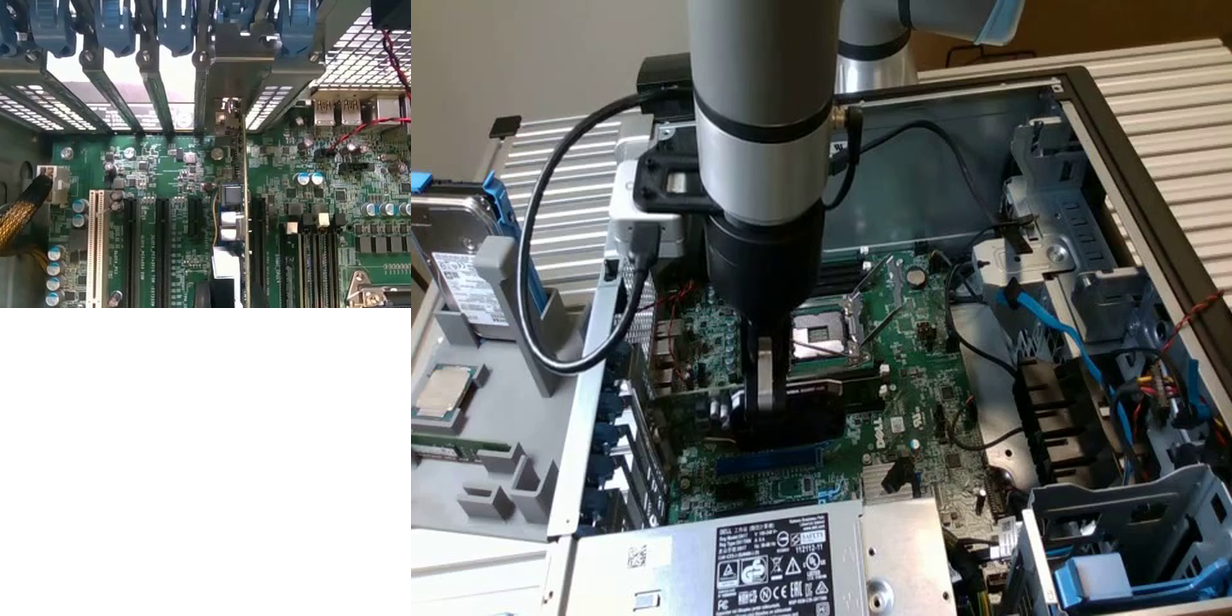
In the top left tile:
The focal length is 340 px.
Depth of the point at (100, 222) from the viewer? ~8.3 in
depth check: the point at (260, 79) vs the point at (348, 197), which is farther The point at (348, 197)
Say which is nearer to the lens: the point at (120, 234) or the point at (346, 58). The point at (346, 58)
